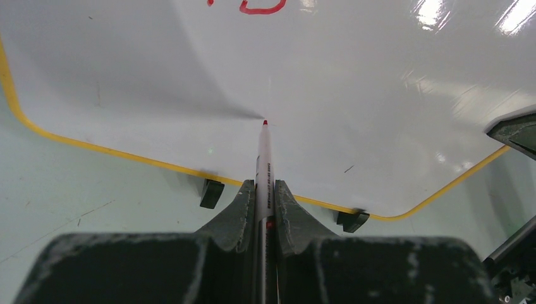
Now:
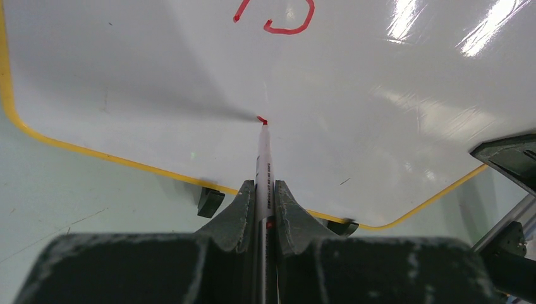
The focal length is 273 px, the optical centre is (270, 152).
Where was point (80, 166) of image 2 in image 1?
[87, 161]
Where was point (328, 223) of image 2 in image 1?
[338, 214]
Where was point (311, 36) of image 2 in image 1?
[290, 14]
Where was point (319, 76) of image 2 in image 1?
[305, 57]
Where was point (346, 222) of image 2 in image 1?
[355, 212]
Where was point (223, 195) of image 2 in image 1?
[223, 185]
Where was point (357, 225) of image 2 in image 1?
[368, 215]
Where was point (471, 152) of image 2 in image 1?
[488, 132]
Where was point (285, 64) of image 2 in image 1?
[268, 47]
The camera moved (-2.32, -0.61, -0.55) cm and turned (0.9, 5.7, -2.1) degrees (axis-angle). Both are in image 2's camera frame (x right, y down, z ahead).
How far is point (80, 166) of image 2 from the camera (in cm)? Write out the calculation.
Match in image 1: (87, 161)
Lens distortion: small
Without the rotation = (87, 161) rotated by (-0.9, -5.7, 2.1) degrees = (44, 158)
Shift in x = 44 − 80 = -36 px
Pixels from centre = 44 − 270 = -226 px
Depth = (focal length × move right − pixels from centre × move ahead) ÷ shift = (273 × (-2.32) − (-226) × (-0.55)) ÷ (-36) = (-633.36 − 124.3) ÷ (-36) = -757.66 ÷ (-36) = 21.0 cm
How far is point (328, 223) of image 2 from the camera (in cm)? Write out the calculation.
Match in image 1: (338, 214)
Lens distortion: small
Without the rotation = (338, 214) rotated by (-0.9, -5.7, 2.1) degrees = (308, 219)
Shift in x = 308 − 328 = -20 px
Pixels from centre = 308 − 270 = 38 px
Depth = (focal length × move right − pixels from centre × move ahead) ÷ shift = (273 × (-2.32) − 38 × (-0.55)) ÷ (-20) = (-633.36 − (-20.9)) ÷ (-20) = -612.46 ÷ (-20) = 30.6 cm
